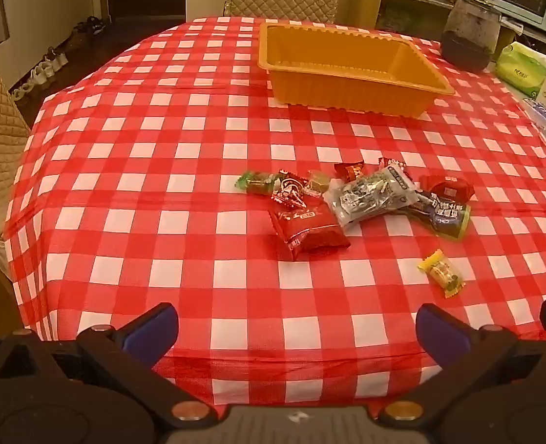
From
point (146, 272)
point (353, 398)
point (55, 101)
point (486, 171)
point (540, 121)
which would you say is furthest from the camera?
point (540, 121)

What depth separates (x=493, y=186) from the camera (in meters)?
0.420

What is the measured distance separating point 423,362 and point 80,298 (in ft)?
0.964

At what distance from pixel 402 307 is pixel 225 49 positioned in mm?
549

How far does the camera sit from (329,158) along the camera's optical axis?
0.425 m

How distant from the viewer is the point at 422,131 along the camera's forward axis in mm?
485

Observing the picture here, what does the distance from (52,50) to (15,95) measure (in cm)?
55.3

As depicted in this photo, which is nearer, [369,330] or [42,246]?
[369,330]

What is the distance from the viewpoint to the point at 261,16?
1248mm

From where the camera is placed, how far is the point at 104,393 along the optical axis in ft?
0.201

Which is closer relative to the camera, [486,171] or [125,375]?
[125,375]

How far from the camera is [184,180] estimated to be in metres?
0.382

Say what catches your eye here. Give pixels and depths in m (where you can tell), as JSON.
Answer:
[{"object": "checkered counter", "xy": [209, 114], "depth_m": 0.467}, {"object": "snack packets", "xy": [356, 201], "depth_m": 0.339}, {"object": "empty orange tray", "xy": [346, 70]}]

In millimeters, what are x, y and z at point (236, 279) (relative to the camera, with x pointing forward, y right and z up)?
(306, -31, -48)

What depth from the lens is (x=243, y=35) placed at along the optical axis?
2.189ft

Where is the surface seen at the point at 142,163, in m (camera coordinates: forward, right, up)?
(0.396, -0.150, 0.066)

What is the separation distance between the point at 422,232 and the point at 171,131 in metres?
0.320

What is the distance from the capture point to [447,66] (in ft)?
2.250
